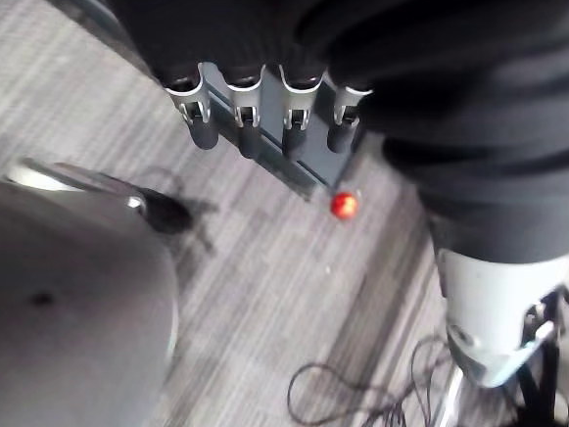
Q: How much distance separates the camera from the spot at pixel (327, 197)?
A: approximately 72.5 centimeters
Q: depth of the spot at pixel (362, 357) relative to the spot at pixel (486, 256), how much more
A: approximately 67.3 centimeters
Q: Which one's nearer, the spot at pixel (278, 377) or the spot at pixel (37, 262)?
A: the spot at pixel (37, 262)
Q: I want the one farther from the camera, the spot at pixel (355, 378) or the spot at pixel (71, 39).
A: the spot at pixel (355, 378)
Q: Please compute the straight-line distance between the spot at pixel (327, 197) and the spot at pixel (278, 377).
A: approximately 42.7 centimeters
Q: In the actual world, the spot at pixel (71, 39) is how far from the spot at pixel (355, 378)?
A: approximately 92.2 centimeters
